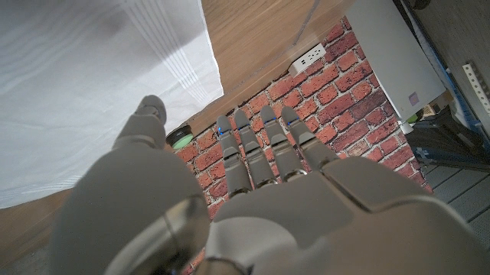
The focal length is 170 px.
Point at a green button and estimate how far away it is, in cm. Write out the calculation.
Pixel: (181, 139)
Opposite edges: (168, 144), (191, 132)
Size in pixels = sqrt((191 - 168)^2 + (144 - 132)^2) = 26 px
Actual size ≈ 7.6 cm
Depth = focal length * actual size / size in pixels = 170 * 7.6 / 26 = 49.7 cm
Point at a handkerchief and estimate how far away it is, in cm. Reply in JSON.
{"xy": [92, 84], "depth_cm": 17.4}
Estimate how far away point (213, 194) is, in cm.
78.2
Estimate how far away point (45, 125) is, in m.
0.182
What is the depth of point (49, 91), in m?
0.153
